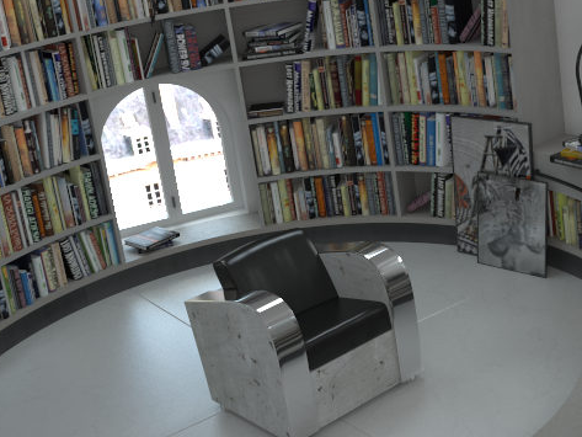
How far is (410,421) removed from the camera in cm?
499

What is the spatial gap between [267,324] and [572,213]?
85.3 inches

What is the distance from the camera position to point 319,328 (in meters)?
5.02

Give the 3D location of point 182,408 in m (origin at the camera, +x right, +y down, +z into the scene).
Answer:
(-0.53, 0.92, 5.44)

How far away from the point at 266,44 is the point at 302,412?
2744 millimetres

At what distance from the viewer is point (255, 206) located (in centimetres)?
748

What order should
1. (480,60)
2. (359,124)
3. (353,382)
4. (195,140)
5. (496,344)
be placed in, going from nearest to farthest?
(353,382)
(496,344)
(480,60)
(359,124)
(195,140)

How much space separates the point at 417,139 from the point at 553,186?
1.00m

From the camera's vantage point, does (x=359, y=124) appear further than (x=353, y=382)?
Yes

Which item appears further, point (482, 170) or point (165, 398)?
point (482, 170)

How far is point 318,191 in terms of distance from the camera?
711 cm

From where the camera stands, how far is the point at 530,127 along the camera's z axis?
6.09 m

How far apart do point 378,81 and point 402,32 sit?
36cm

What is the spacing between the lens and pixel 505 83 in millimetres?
6199

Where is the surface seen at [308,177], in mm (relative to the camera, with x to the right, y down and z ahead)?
(113, -266, 7096)

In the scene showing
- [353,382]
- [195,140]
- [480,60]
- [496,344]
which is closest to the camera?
[353,382]

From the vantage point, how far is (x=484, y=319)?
5.82 m

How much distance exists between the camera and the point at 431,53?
6783 mm

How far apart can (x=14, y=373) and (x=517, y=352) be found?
2720 millimetres

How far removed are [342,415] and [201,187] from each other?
29501 millimetres

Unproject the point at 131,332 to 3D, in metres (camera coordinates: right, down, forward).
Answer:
(-0.92, 0.65, 6.36)

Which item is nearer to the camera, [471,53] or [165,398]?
[165,398]

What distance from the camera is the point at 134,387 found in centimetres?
572
